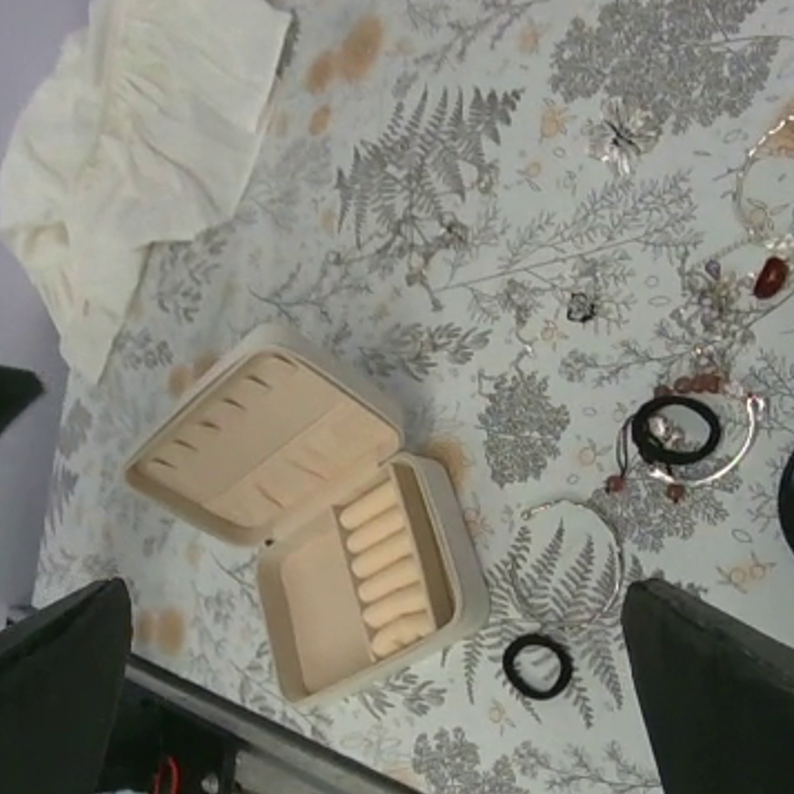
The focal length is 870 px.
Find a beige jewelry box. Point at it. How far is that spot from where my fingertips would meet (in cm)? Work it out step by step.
Where the fingertips would meet: pixel (377, 583), depth ≈ 14.9 cm
Beige jewelry box: pixel (276, 443), depth ≈ 51.7 cm
Forward = object depth - fingertip depth = 51.7 - 14.9 = 36.8 cm
Right of the fingertips ≈ -6.1 cm
Down from the fingertips ≈ -3.7 cm
Straight-line distance = sqrt(forward^2 + right^2 + down^2) = sqrt(36.8^2 + (-6.1)^2 + (-3.7)^2) = 37.5 cm
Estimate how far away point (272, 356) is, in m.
0.46
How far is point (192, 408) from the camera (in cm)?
48.0
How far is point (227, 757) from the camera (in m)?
0.60
